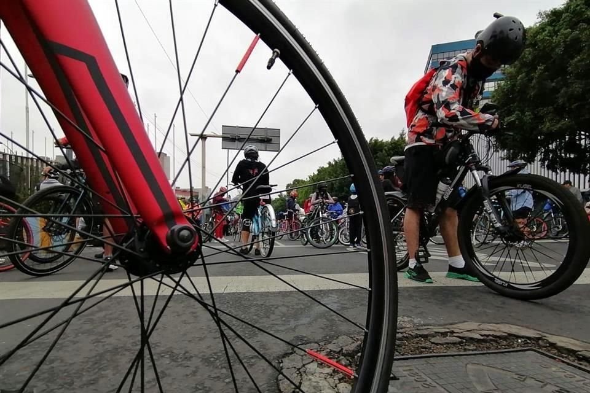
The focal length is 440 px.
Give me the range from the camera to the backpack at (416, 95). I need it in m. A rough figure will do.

2.52 metres

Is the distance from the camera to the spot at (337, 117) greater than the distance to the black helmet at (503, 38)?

no

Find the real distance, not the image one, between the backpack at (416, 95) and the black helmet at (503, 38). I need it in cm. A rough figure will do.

51 centimetres

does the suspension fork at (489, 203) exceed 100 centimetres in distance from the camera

yes

